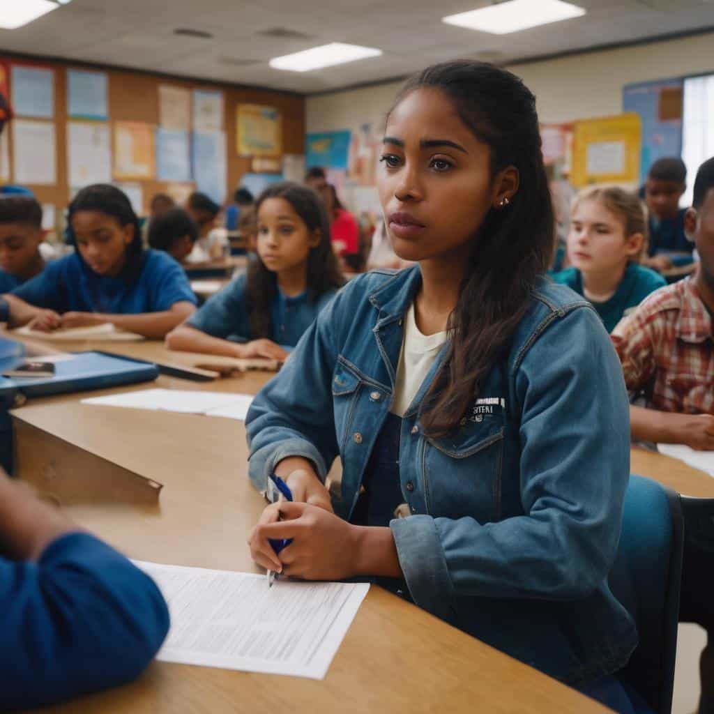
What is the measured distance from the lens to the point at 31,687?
56 cm

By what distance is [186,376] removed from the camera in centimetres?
205

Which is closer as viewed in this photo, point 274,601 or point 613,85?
point 274,601

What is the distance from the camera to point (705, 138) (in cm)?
596

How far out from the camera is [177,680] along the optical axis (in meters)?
0.67

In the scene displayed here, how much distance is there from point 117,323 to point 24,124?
5164 mm

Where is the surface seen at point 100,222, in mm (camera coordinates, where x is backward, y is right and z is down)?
(-2729, -913, -477)

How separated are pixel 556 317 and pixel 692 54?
19.5ft

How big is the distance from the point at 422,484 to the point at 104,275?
223cm

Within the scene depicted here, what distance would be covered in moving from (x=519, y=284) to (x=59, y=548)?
0.63m

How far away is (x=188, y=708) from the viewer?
0.63m

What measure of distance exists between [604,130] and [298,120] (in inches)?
154

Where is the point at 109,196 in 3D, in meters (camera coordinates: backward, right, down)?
(-2.79, -0.90, -0.58)

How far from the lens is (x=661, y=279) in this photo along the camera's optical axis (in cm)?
258

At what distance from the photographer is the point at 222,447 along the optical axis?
1.40m

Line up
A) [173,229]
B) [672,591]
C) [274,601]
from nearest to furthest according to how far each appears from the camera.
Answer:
[274,601]
[672,591]
[173,229]

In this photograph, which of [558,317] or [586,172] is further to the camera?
[586,172]

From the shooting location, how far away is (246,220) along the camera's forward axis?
3209mm

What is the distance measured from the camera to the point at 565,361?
0.86 meters

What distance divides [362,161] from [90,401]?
724cm

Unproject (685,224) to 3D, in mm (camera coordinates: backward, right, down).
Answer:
(-1611, 690, -277)

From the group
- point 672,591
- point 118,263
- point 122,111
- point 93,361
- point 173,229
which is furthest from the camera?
point 122,111
